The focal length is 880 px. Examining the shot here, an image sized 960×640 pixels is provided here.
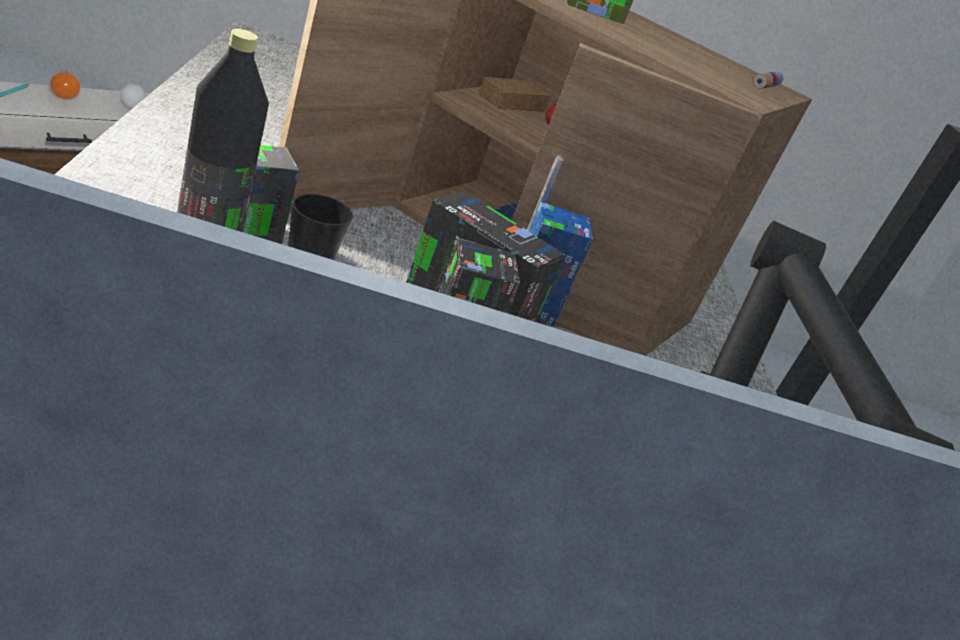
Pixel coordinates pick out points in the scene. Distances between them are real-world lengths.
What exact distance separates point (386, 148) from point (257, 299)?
3.035 feet

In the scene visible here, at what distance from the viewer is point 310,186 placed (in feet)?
4.444

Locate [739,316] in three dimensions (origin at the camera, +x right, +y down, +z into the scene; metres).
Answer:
(0.327, -0.004, 1.103)

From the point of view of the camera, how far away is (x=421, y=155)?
147.0 centimetres

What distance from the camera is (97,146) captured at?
1.346m

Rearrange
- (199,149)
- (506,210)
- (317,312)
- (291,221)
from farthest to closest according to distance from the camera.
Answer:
1. (506,210)
2. (291,221)
3. (199,149)
4. (317,312)

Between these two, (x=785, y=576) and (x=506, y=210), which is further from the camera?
(x=506, y=210)

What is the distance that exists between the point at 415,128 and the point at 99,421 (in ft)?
3.080

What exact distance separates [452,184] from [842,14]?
2.066m

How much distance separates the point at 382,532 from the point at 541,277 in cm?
49.7

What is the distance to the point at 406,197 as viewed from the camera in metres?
1.507

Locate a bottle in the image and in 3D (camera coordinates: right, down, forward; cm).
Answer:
(225, 137), at (-31.0, -22.2, 106.5)

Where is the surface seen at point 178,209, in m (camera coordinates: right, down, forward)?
(-0.393, -0.144, 1.141)

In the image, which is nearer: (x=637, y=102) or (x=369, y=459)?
(x=369, y=459)

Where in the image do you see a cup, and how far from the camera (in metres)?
(315, 231), 1.155 metres

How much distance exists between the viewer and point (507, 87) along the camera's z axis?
143.9 centimetres

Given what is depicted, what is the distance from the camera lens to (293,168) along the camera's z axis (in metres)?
1.209

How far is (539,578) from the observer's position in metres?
0.640

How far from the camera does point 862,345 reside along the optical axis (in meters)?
0.986
